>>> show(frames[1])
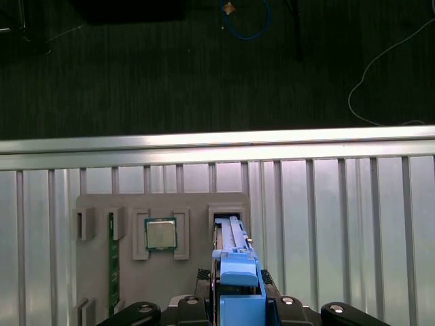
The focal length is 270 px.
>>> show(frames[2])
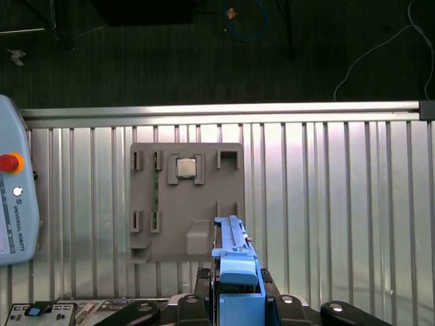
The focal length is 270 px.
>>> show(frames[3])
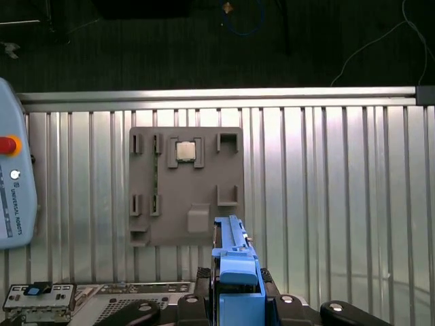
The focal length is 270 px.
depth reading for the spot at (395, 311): 20 in
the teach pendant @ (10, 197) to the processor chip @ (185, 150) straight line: 12 in
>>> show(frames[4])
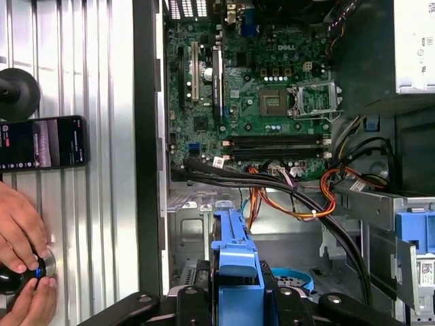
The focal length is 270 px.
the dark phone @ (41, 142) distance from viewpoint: 16 in
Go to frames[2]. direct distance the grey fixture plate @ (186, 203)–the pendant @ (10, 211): 12 in
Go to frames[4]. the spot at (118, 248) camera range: 17 in
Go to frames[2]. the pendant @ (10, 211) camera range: 18 in
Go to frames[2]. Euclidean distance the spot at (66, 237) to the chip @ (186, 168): 10 in
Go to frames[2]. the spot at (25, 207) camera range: 18 in
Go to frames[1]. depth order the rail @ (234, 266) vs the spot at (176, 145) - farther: the spot at (176, 145)
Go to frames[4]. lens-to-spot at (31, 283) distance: 15 in
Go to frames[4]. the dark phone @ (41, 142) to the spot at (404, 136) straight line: 22 in
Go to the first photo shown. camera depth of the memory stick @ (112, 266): 12 in
